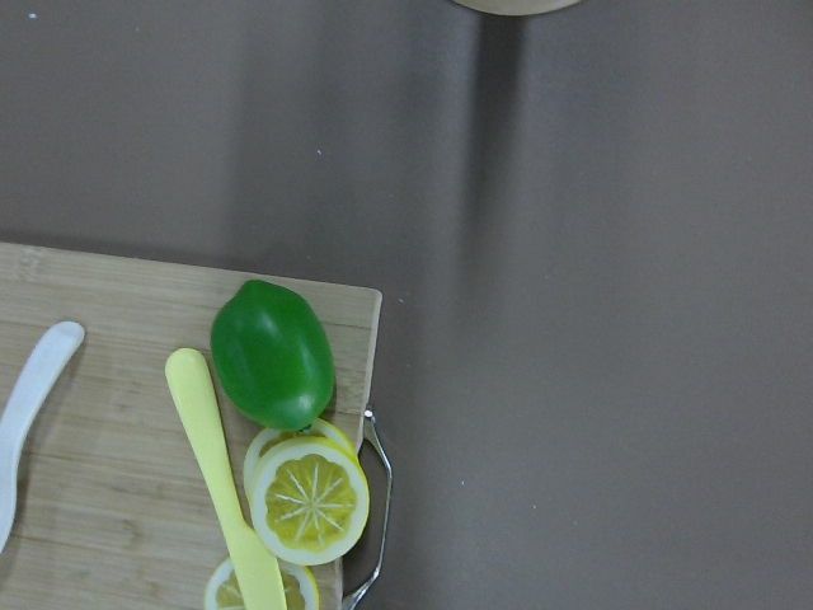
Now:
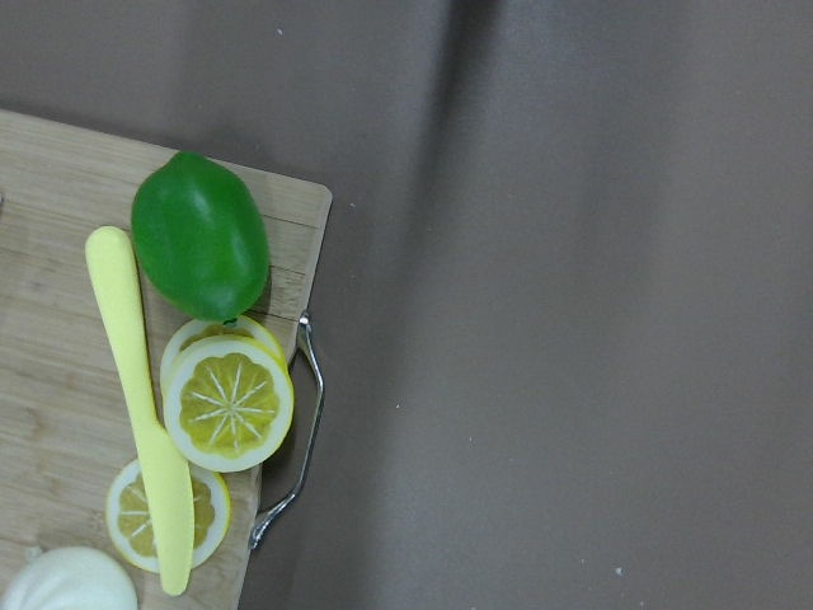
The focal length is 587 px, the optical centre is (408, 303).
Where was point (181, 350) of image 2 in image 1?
[260, 454]
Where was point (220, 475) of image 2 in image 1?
[307, 568]
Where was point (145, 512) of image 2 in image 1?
[241, 606]
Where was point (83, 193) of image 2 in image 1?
[158, 319]
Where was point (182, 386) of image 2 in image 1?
[266, 489]
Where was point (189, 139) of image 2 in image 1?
[247, 258]
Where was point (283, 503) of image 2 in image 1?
[366, 587]
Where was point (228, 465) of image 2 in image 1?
[314, 559]
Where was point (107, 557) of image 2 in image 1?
out of view
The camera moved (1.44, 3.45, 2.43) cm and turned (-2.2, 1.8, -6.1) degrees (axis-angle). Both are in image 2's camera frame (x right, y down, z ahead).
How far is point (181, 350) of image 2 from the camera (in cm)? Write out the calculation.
Same point in image 1: (260, 454)
Lens distortion: small
Without the rotation = (260, 454) rotated by (2.2, -1.8, 6.1) degrees = (228, 414)
Disparity in y = 414 - 350 = 64 px
Pixels from centre = 414 - 303 = 111 px
Depth = (focal length × move down - pixels from centre × move ahead) / disparity = (587 × 3.45 - 111 × 2.43) / 64 = (2025.15 - 269.73) / 64 = 1755.42 / 64 = 27.4 cm
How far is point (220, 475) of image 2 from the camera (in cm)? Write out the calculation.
Same point in image 1: (307, 568)
Lens distortion: small
Without the rotation = (307, 568) rotated by (2.2, -1.8, 6.1) degrees = (263, 530)
Disparity in y = 530 - 475 = 55 px
Pixels from centre = 530 - 303 = 227 px
Depth = (focal length × move down - pixels from centre × move ahead) / disparity = (587 × 3.45 - 227 × 2.43) / 55 = (2025.15 - 551.61) / 55 = 1473.54 / 55 = 26.8 cm
